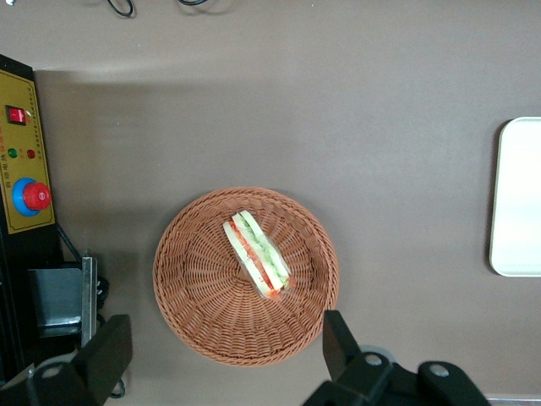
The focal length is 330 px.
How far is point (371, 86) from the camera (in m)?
0.530
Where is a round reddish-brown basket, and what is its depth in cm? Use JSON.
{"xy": [194, 296], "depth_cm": 56.3}
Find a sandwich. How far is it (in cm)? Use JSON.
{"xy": [256, 254], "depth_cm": 47.4}
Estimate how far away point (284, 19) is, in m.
0.520
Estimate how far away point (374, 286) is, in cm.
57.1
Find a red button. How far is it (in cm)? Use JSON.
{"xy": [25, 197], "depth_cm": 47.6}
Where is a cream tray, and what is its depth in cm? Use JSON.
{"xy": [517, 194], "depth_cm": 54.4}
